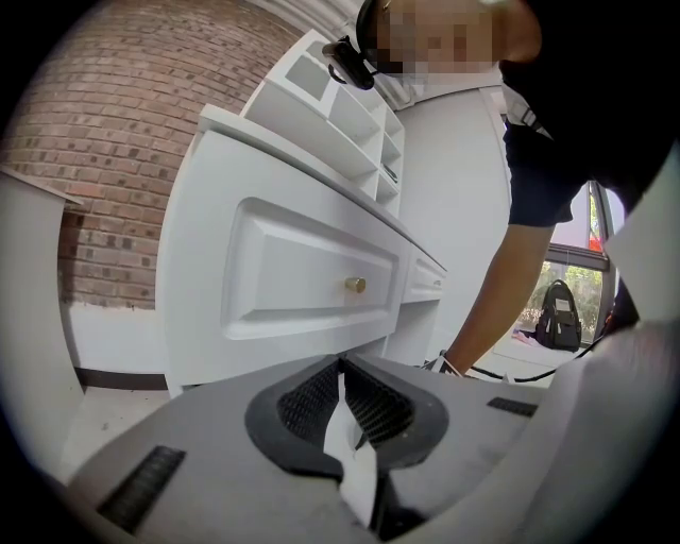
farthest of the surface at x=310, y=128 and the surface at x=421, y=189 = surface at x=421, y=189
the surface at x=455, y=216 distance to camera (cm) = 108
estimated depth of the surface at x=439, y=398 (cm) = 5
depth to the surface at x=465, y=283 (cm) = 101
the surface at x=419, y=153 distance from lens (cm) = 128
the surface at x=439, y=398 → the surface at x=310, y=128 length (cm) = 94
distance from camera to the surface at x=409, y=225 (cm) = 133
